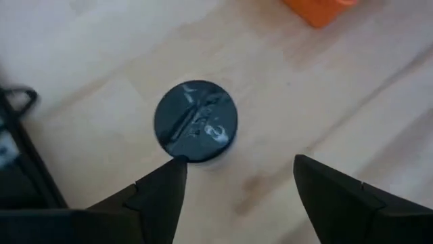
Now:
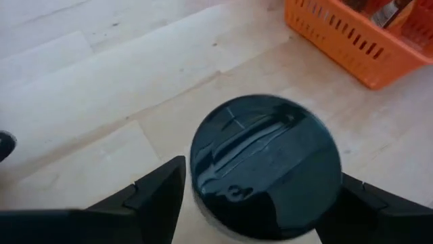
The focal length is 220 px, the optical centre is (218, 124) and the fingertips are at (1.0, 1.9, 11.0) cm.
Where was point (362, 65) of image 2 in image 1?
[306, 7]
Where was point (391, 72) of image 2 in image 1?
[325, 13]
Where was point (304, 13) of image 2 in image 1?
out of view
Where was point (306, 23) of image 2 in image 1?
out of view
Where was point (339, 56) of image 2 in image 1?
[290, 0]
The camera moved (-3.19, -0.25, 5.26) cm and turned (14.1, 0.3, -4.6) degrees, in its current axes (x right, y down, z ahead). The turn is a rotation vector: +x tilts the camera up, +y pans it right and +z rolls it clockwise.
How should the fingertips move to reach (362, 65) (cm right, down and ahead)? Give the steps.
Same point in image 1: (306, 7)
Lens distortion: small
Without the rotation = (306, 7) rotated by (-14.1, -0.3, 4.6) degrees = (303, 76)
Parallax in x = 303 − 362 = -59 px
Pixels from centre = 303 − 218 = 85 px
Depth = (focal length × move right − pixels from centre × move ahead) / parallax = (220 × (-3.19) − 85 × 5.26) / (-59) = (-701.8 − 447.1) / (-59) = -1148.9 / (-59) = 19.5 cm
Right of the camera ≈ 13.0 cm
Down from the camera ≈ -5.3 cm
From the fingertips = (right, down, depth) − fingertips = (13.0, -5.3, 19.5) − (1.0, 1.9, 11.0) = (12.0, -7.2, 8.5) cm
If I closed now, would that point be between the fingertips? no
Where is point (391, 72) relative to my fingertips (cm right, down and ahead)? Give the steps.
Same point in image 1: (325, 13)
Lens distortion: small
Without the rotation = (325, 13) rotated by (-14.1, -0.3, 4.6) degrees = (321, 83)
Parallax in x = 321 − 391 = -70 px
Pixels from centre = 321 − 218 = 103 px
Depth = (focal length × move right − pixels from centre × move ahead) / parallax = (220 × (-3.19) − 103 × 5.26) / (-70) = (-701.8 − 541.78) / (-70) = -1243.58 / (-70) = 17.8 cm
Right of the camera ≈ 14.2 cm
Down from the camera ≈ -4.2 cm
From the fingertips = (right, down, depth) − fingertips = (14.2, -4.2, 17.8) − (1.0, 1.9, 11.0) = (13.2, -6.1, 6.8) cm
If I closed now, would that point be between the fingertips? no
